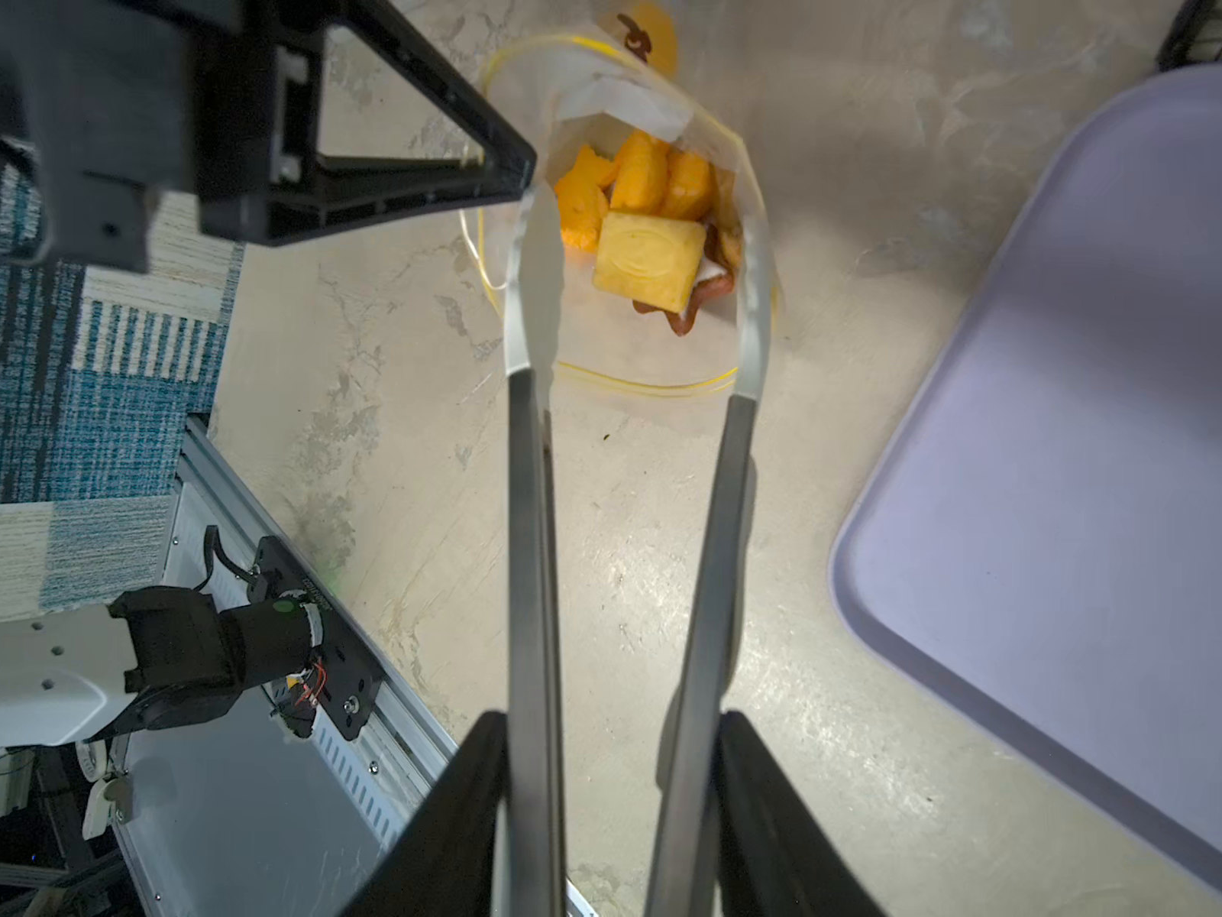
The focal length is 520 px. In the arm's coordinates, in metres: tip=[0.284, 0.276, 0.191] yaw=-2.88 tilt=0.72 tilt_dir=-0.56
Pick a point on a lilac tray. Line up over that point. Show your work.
Lilac tray: pixel (1091, 562)
Where the gripper would land: (617, 749)
Offset right in the image ≈ 0.102 m
Offset up in the image ≈ 0.018 m
Image right, in the arm's axes = (cos(yaw), sin(yaw)) = (cos(-2.88), sin(-2.88)) = (-0.966, -0.259)
Image up, in the arm's axes = (-sin(yaw), cos(yaw)) = (0.259, -0.966)
Move = offset right × image right + offset up × image up = 0.102 × (-0.966, -0.259) + 0.018 × (0.259, -0.966) = (-0.094, -0.044) m
New position = tip + move = (0.284, 0.276) + (-0.094, -0.044) = (0.190, 0.232) m
Distance to move = √((-0.094)² + (-0.044)²) = 0.104 m
Lined up already (within 0.02 m)? 0.104 ≥ 0.02, so no
